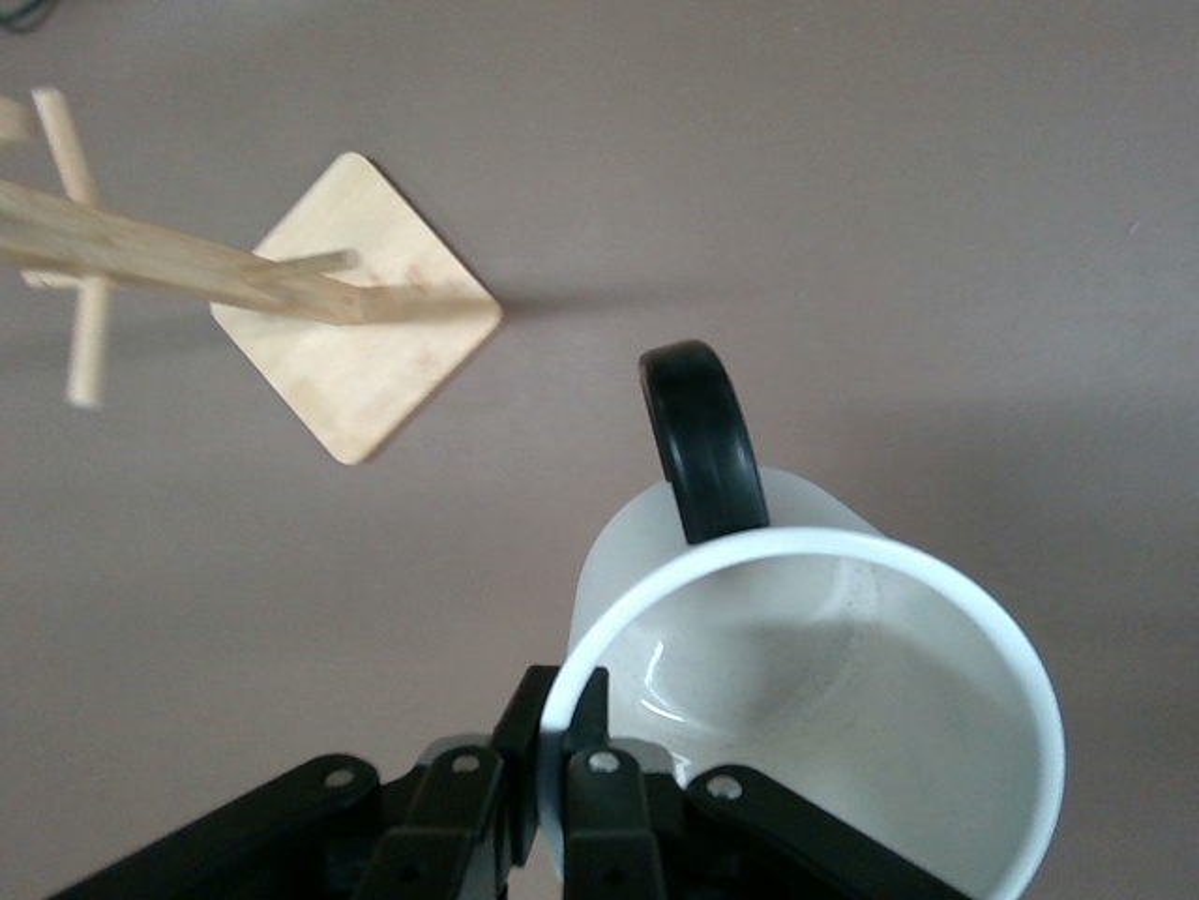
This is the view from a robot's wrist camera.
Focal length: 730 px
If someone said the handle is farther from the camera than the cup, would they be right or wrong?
Wrong
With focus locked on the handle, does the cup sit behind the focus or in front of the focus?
Behind the focus
